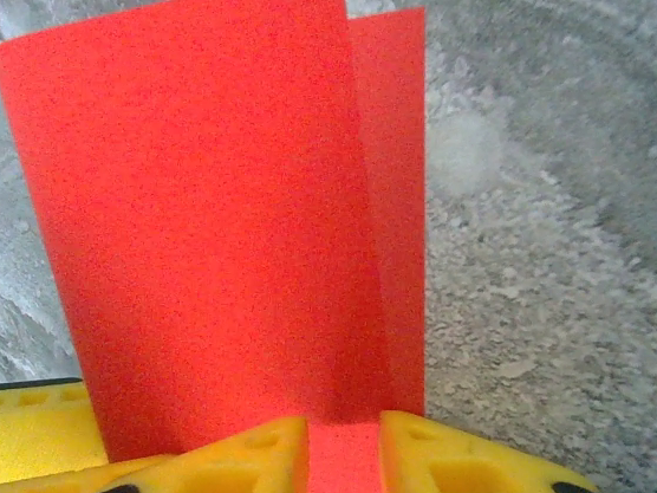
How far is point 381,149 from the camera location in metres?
0.07

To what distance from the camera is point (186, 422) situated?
0.11 meters

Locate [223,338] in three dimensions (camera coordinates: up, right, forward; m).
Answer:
(-0.020, -0.022, 0.099)

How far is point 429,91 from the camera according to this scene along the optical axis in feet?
0.22

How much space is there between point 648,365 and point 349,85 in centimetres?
5.9

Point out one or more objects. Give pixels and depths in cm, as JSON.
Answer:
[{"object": "folded red paper", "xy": [199, 213], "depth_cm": 9.2}]

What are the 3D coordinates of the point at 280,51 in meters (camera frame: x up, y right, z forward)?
(0.032, -0.008, 0.077)

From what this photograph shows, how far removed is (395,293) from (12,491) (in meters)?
0.09

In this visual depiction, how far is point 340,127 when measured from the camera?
7.6cm

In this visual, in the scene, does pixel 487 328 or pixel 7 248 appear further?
pixel 7 248

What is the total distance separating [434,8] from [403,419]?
68 mm

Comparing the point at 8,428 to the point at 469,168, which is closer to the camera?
the point at 469,168

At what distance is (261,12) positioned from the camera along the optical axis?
0.253 feet

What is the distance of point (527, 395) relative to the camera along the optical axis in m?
0.07

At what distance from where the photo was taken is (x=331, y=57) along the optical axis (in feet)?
0.24

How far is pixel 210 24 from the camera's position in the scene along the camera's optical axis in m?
0.08

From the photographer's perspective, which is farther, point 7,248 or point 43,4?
point 7,248

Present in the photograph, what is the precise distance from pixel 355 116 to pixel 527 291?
38 millimetres
